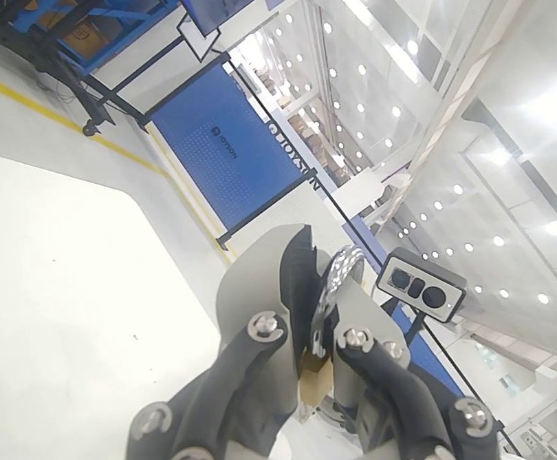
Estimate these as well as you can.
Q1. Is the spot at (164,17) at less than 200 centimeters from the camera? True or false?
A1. False

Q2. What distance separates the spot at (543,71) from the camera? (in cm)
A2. 355.3 centimeters

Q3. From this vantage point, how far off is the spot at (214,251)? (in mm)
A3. 3238 millimeters

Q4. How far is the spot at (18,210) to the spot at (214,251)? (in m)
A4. 2.854 meters

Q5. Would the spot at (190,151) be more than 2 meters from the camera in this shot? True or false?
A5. True

